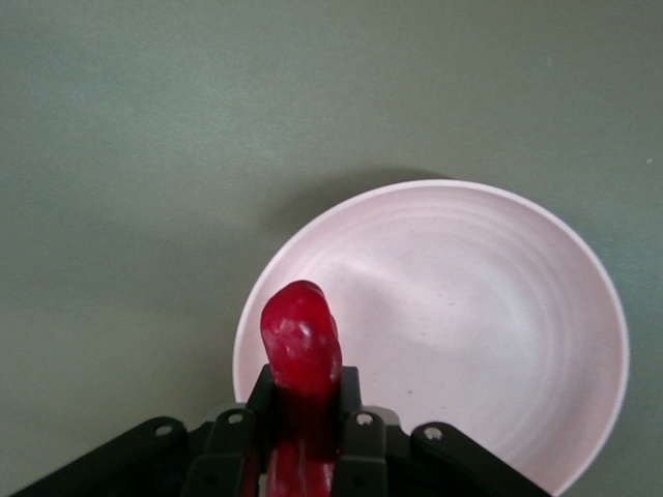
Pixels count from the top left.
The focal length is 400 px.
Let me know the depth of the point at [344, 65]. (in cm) 20.4 cm
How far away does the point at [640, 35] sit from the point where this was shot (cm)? 20.0 cm
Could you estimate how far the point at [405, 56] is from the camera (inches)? 8.0 in
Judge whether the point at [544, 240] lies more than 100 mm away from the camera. yes
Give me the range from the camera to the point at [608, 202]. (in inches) 8.5 in
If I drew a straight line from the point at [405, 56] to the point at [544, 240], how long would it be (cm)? 11.6 cm
